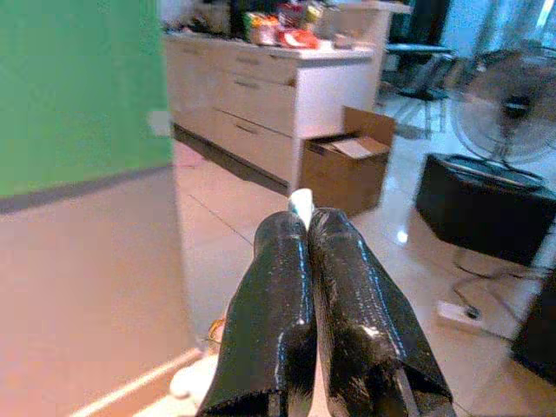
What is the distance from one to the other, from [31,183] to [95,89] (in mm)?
176

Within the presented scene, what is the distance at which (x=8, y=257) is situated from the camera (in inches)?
22.32

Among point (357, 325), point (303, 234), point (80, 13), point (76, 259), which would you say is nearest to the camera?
point (357, 325)

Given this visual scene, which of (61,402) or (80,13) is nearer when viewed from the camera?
(80,13)

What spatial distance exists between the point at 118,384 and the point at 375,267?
931 mm

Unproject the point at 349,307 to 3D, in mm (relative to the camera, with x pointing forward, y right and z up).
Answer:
(60, 12, -18)

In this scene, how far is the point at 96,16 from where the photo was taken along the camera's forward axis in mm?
511

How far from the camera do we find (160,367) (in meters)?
0.863

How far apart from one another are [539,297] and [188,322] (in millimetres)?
862

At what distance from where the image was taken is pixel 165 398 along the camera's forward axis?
2.798 ft

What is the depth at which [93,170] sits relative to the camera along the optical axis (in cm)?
59.1

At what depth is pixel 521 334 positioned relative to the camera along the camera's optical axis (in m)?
0.912

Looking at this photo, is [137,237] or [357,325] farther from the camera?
[137,237]

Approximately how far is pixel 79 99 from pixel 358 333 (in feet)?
1.972

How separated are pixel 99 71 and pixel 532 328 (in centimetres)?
111.4

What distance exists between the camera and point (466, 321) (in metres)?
1.054

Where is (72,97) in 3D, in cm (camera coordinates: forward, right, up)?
(52.9, -31.0, 16.1)

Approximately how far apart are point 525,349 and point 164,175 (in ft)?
3.290

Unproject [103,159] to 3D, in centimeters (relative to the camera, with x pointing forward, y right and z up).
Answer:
(59.3, -29.4, 7.6)

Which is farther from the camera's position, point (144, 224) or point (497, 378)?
point (497, 378)

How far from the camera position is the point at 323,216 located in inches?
3.59

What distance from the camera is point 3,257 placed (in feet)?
1.846

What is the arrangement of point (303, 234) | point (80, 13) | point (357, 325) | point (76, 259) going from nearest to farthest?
1. point (357, 325)
2. point (303, 234)
3. point (80, 13)
4. point (76, 259)
